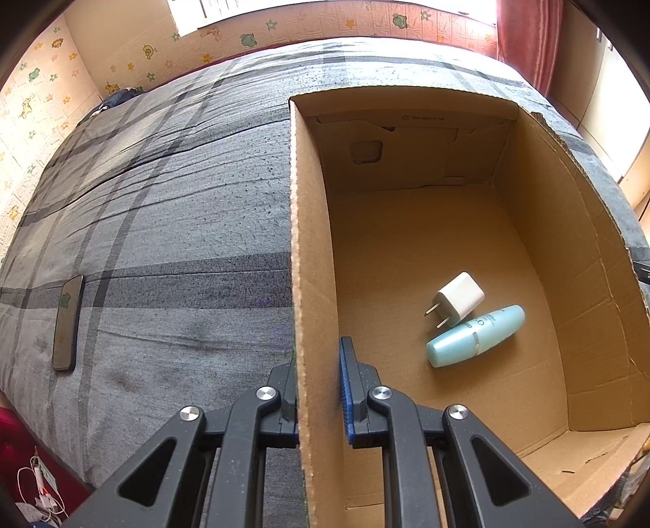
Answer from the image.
### Who is nearer to the camera, the spot at (240, 91) or the small white plug charger @ (459, 299)?
The small white plug charger @ (459, 299)

### need distance the spot at (130, 234) to the cardboard box @ (311, 244)
(in inches)
Around 12 inches

### Can you estimate how far the small white plug charger @ (459, 299) is from the pale blue bottle @ (475, 336) in inches?
Around 1 inch

### Estimate the camera's range to the spot at (202, 254). (in inches)
Around 9 inches

### What is the depth value of the cardboard box @ (311, 244) in inches?
Around 4 inches

### For this image, is the pale blue bottle @ (475, 336) less than 10 inches away from the camera? Yes or no?
Yes

